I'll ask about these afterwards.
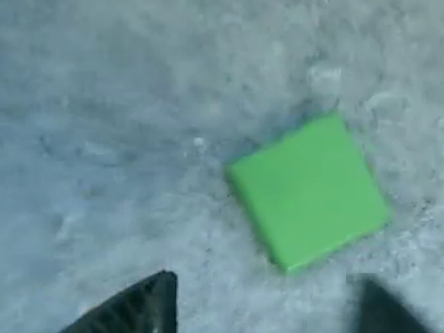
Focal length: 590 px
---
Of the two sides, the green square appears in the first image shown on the right.
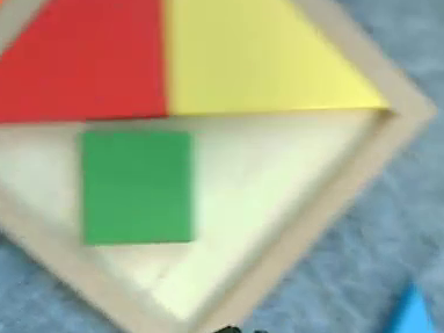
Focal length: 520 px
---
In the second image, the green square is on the left.
